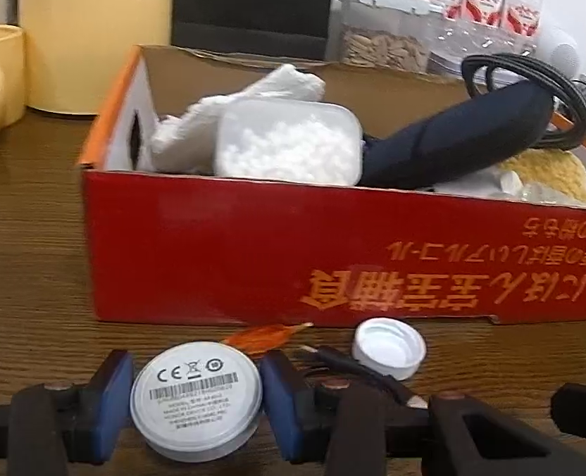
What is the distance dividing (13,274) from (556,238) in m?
0.255

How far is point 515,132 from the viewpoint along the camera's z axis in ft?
0.823

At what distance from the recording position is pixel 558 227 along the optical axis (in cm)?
21.9

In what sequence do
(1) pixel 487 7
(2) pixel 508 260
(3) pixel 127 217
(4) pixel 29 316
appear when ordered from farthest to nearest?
(1) pixel 487 7 → (2) pixel 508 260 → (4) pixel 29 316 → (3) pixel 127 217

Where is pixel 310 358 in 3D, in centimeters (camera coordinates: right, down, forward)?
(0.8, 4.8, 20.5)

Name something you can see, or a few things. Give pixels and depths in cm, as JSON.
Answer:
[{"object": "white round disc", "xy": [196, 408], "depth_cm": 13.6}]

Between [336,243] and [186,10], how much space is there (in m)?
0.418

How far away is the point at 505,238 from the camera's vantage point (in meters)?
0.216

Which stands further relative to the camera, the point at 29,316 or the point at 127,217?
the point at 29,316

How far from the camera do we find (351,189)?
190mm

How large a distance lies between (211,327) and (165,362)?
0.068m

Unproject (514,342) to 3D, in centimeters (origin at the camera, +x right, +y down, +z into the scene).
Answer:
(11.1, 5.1, 24.2)

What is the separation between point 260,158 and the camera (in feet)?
0.762

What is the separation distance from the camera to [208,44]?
1.755ft

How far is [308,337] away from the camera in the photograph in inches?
8.75

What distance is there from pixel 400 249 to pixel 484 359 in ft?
0.233

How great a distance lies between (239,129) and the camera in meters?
0.231

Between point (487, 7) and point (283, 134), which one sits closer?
point (283, 134)
